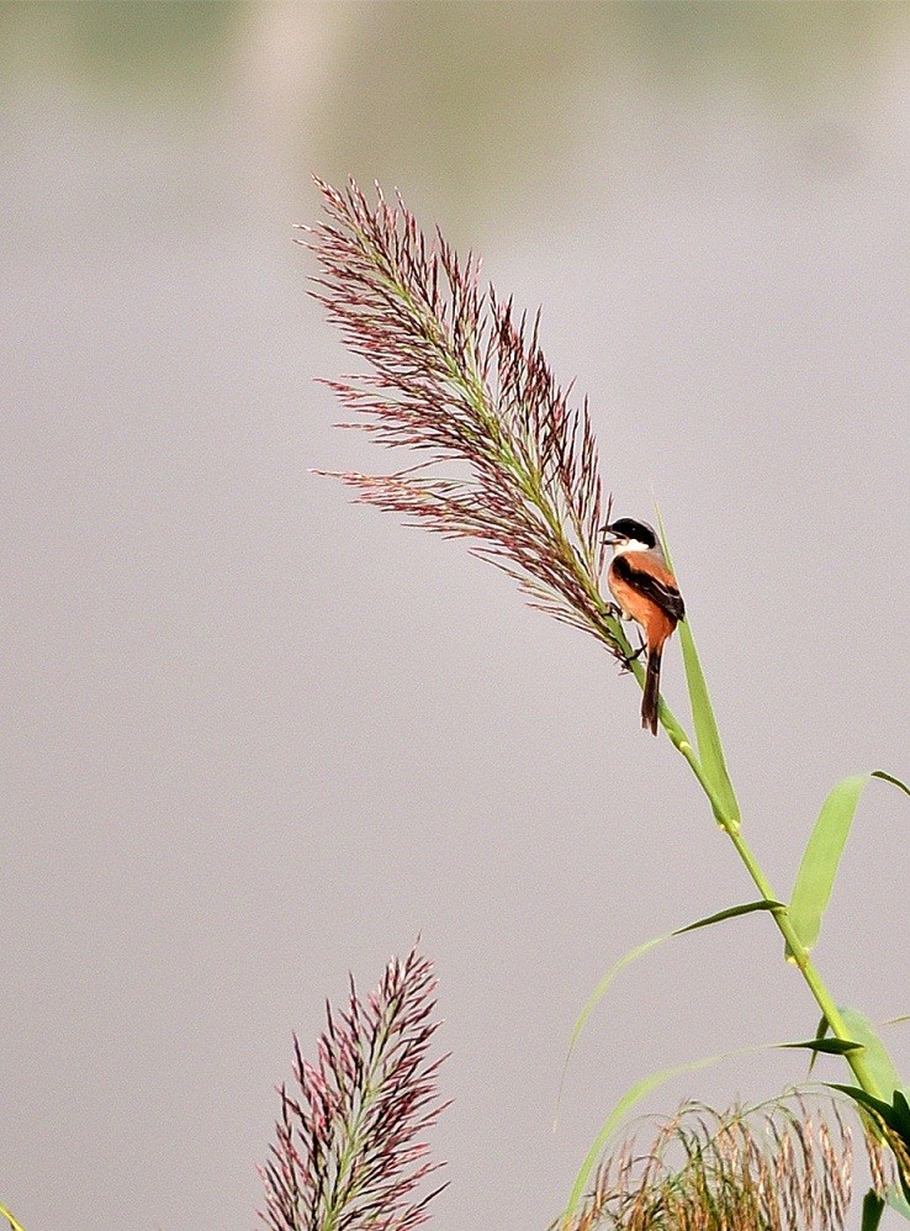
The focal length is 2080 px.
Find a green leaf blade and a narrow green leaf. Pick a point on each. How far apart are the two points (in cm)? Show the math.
Green leaf blade: at (731, 914), depth ≈ 201.2 cm
Narrow green leaf: at (704, 716), depth ≈ 210.7 cm
Difference across the image ≈ 18.8 cm
Depth difference = 210.7 − 201.2 = 9.5 cm
Distance = √(difference across the image² + depth difference²) = √(18.8² + 9.5²) = 21.1 cm
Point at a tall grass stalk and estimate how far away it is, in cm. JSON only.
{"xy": [498, 464], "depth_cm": 203.3}
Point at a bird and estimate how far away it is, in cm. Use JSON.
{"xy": [645, 598], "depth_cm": 220.1}
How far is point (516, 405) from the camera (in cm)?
203.6
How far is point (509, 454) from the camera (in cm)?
204.0
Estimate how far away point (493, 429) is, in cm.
202.8
